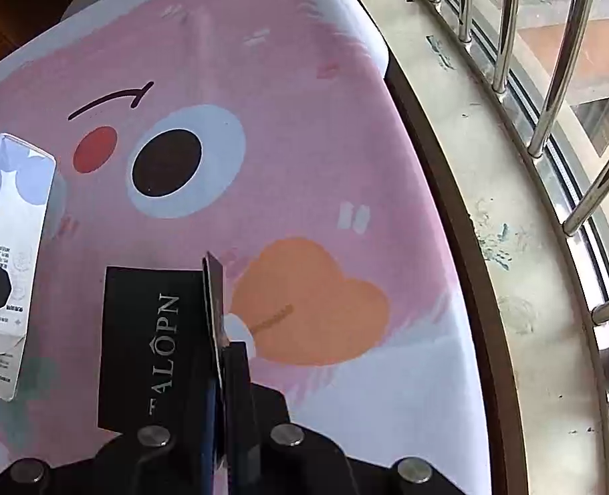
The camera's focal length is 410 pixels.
Okay, the black box at (152, 351) versus the tablecloth at (299, 144): which one's closer to the camera? -> I'd say the black box.
distance from camera to the spot at pixel (100, 97)? -> The camera is 266 mm from the spot at pixel (100, 97).
Which one is more distant from the lens: the spot at pixel (553, 366) or the spot at pixel (240, 283)? -> It's the spot at pixel (553, 366).
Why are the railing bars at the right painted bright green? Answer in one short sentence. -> The railing bars aren't green; they are shiny, silver-coloured metal.
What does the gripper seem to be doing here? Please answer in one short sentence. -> It seems to be gripping or handling a black card-like item with pale lettering above a cloth-covered surface.
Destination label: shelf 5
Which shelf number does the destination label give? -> Shelf 5
What is the depth value of the spot at pixel (367, 258)? -> It's 174 mm away.
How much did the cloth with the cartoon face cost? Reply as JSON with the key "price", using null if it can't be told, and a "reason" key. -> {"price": null, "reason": "The photo doesn't show what the cloth cost."}
